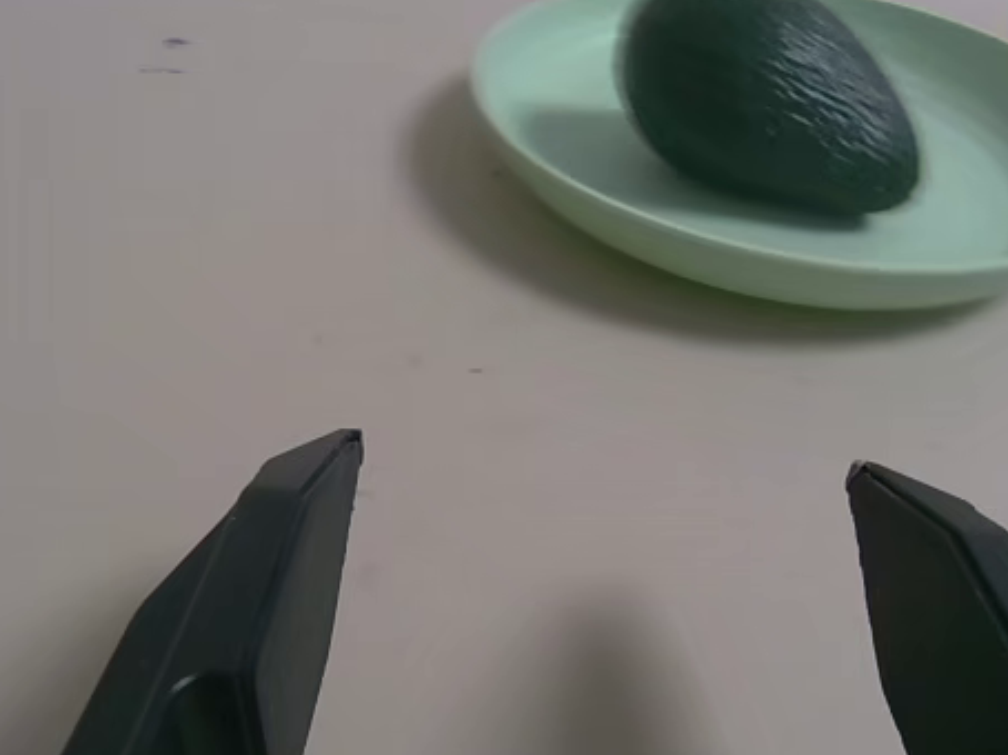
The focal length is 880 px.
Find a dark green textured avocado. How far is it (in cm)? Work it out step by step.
Location: (753, 89)
Endpoints: (621, 51), (907, 119)
Span in pixels = sqrt((907 - 621)**2 + (119 - 51)**2) = 294 px
Actual span ~ 7.8 cm
Distance = focal length * actual span / span in pixels = 880 * 7.8 / 294 = 23.3 cm
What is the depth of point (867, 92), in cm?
22.8
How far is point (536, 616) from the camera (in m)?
0.15
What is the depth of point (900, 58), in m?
0.29
